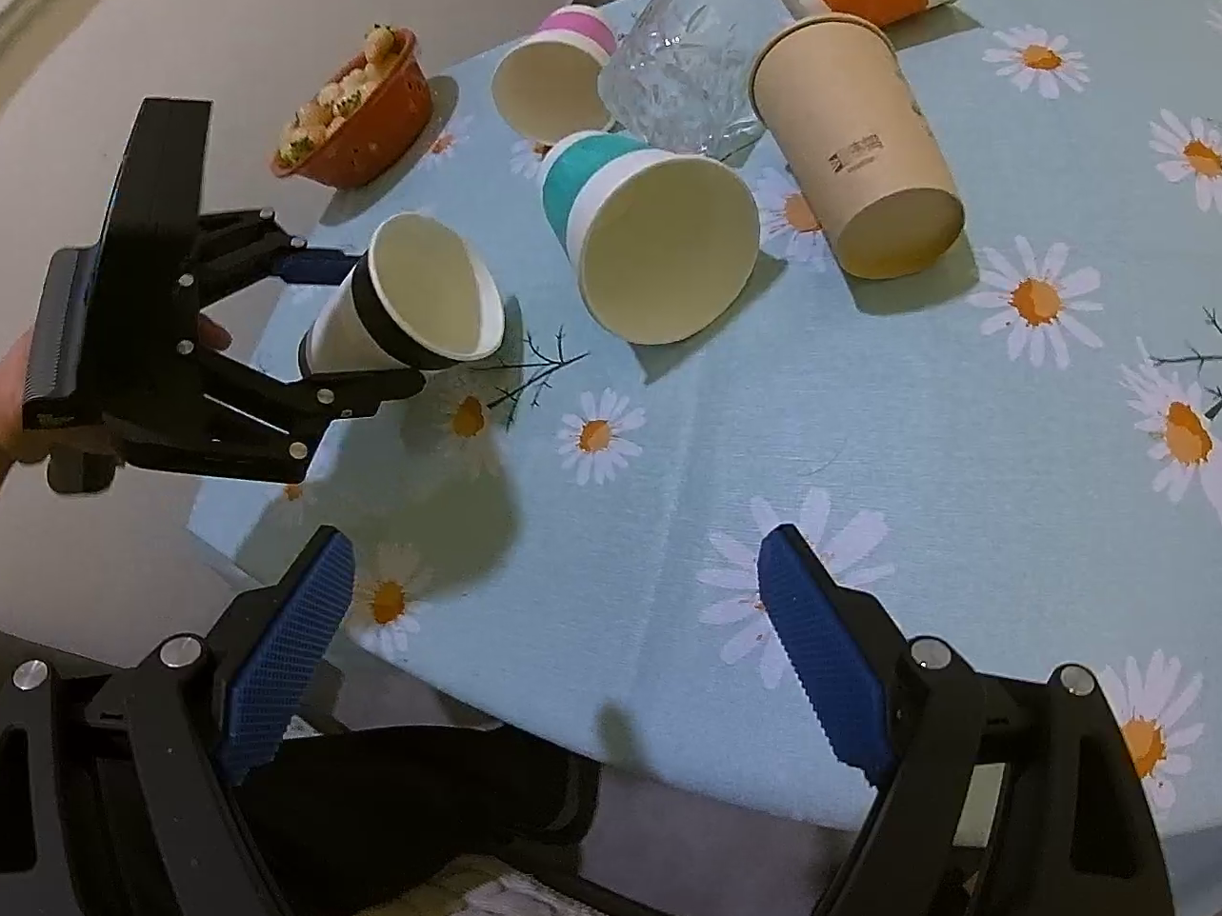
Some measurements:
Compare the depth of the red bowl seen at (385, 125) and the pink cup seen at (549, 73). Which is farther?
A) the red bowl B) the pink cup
A)
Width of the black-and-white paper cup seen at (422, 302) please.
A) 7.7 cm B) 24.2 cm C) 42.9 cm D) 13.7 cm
A)
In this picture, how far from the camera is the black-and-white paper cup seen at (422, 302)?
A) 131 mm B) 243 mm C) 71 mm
B)
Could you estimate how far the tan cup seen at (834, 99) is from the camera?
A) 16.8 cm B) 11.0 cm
A)
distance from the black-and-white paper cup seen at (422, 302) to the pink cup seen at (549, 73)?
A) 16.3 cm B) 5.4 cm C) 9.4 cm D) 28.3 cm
A)
